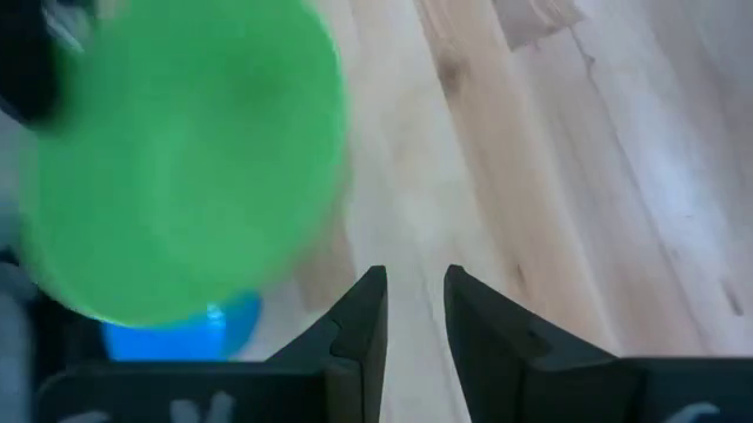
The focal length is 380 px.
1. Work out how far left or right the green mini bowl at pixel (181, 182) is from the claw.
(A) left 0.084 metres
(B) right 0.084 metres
A
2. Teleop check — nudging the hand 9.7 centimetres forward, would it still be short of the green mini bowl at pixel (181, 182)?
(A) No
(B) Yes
A
